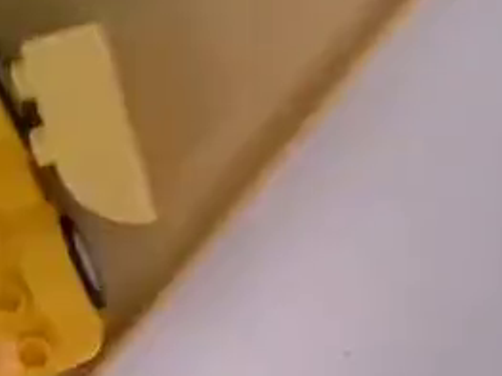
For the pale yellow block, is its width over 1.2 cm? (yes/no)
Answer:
yes
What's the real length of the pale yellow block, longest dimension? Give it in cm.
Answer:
4.6
